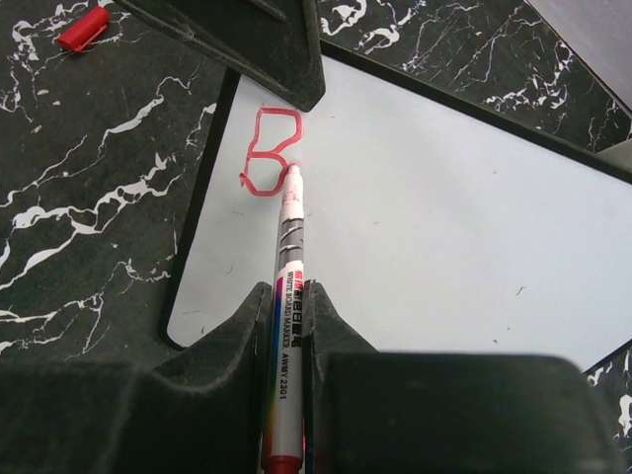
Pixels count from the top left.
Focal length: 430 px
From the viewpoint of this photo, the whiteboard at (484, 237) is 22.0 cm away.
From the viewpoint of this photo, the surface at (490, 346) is 27.8 cm away.
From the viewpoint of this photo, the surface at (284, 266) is 14.5 cm away.
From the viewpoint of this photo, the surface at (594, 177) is 19.9 cm away.
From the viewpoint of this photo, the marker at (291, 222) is 16.0 cm away.
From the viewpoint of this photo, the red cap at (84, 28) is 31.0 cm away.
